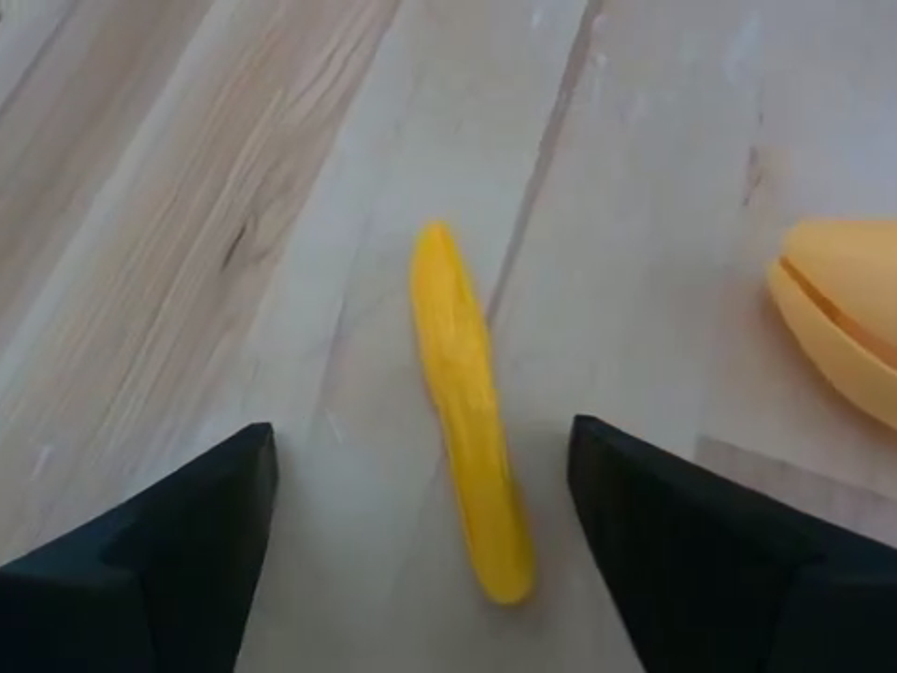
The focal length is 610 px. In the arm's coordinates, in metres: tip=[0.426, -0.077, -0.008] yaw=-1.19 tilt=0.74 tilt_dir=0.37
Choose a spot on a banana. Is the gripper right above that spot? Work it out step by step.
Banana: pixel (871, 328)
Spot straight below the gripper: (419, 448)
Gap right in the image: about 0.074 m
Gap up in the image: about 0.016 m
Image right, in the arm's axes = (cos(yaw), sin(yaw)) = (cos(-1.19), sin(-1.19)) = (0.372, -0.928)
Image up, in the arm's axes = (-sin(yaw), cos(yaw)) = (0.928, 0.372)
Move = gap right * image right + gap up * image up = 0.074 * (0.372, -0.928) + 0.016 * (0.928, 0.372) = (0.042, -0.063) m
New position = tip + move = (0.426, -0.077) + (0.042, -0.063) = (0.468, -0.140) m
Distance to move = sqrt(0.042^2 + (-0.063)^2) = 0.076 m
Lined up (within 0.02 m)? 0.076 >= 0.02, so no
